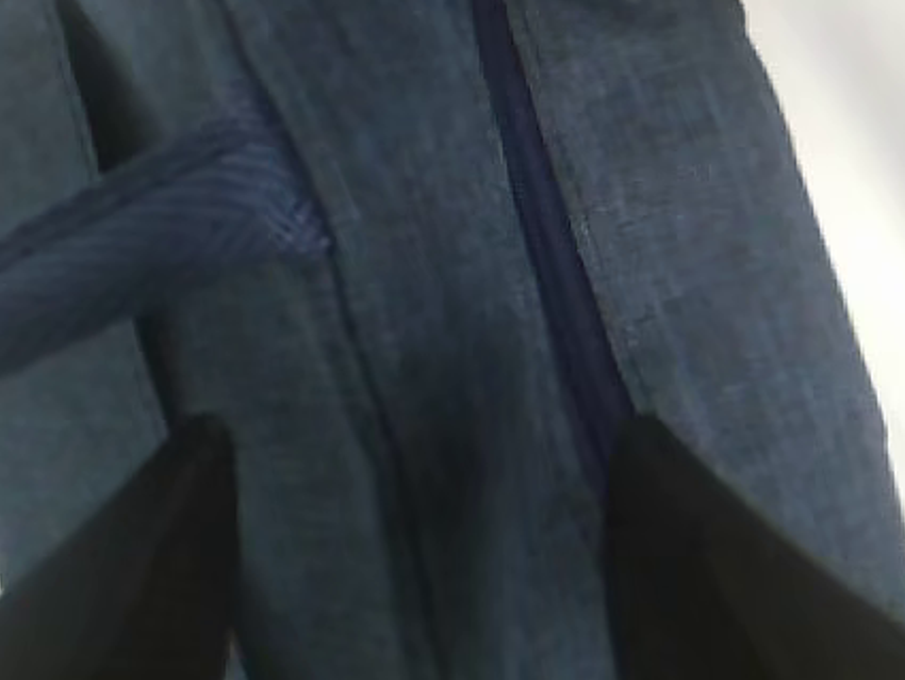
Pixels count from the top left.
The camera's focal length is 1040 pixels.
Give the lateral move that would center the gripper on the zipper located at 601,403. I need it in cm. Maybe 2.0 centimetres to the right.
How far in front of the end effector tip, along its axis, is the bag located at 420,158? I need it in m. Still 0.008 metres.
